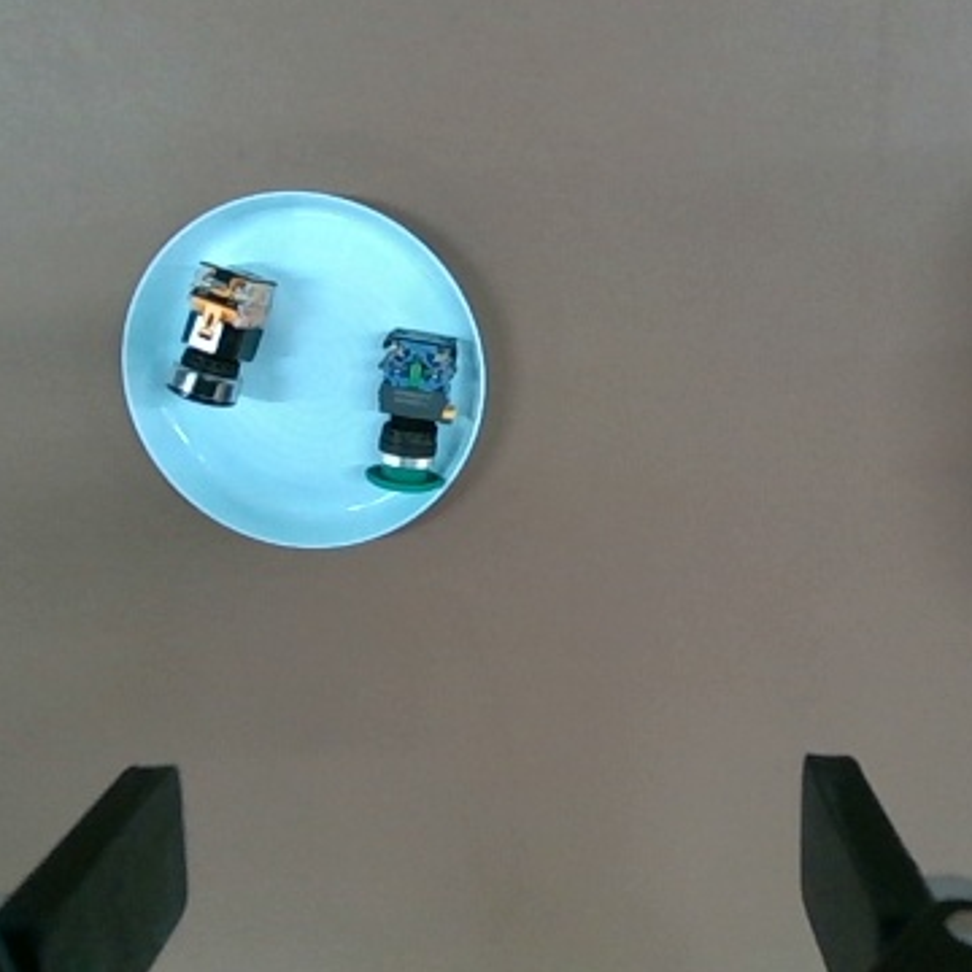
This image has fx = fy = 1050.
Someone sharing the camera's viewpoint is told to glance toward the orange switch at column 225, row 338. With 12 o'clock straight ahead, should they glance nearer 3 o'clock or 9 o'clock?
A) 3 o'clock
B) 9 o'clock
B) 9 o'clock
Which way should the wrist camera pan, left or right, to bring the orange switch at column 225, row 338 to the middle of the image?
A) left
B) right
A) left
